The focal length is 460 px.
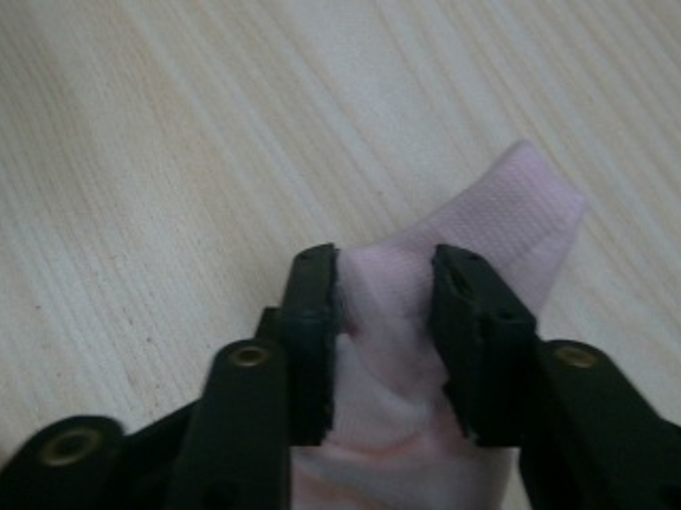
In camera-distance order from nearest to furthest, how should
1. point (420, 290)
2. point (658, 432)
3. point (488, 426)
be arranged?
point (658, 432) → point (488, 426) → point (420, 290)

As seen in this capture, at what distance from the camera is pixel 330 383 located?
0.252ft

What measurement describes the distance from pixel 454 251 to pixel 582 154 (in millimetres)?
66

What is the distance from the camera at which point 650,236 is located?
12.8 cm

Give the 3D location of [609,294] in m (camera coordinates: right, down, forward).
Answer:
(0.073, 0.011, 0.124)

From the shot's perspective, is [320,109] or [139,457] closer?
[139,457]

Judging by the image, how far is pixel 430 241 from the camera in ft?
0.331

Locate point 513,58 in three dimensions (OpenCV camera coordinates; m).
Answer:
(0.051, -0.057, 0.134)

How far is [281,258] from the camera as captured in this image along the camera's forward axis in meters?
0.120

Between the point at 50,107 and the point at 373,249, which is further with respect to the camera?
the point at 50,107

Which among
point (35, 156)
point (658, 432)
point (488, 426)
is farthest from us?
point (35, 156)

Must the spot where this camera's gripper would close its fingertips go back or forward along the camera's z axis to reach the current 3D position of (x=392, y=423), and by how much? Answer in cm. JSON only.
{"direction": "back", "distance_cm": 1.8}

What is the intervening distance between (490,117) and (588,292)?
0.055 meters

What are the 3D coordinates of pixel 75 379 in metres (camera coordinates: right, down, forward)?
(-0.064, 0.030, 0.112)

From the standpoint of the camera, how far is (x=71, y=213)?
0.390 feet

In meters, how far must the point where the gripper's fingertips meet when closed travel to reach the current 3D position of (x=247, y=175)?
0.045

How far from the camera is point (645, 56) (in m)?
0.137

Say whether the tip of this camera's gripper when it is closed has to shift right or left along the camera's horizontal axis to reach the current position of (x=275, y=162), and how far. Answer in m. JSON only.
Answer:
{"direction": "left", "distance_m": 0.027}

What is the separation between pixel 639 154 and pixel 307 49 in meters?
0.100

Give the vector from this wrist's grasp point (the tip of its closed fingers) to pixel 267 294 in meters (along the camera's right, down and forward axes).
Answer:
(-0.028, 0.004, 0.006)

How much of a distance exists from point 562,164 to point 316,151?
0.228 feet

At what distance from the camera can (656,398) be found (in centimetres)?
12.0

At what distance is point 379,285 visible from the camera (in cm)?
9.4

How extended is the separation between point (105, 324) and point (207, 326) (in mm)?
25

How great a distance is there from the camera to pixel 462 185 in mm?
126

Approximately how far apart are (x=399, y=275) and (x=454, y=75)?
70mm

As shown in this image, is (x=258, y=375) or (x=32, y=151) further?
(x=32, y=151)
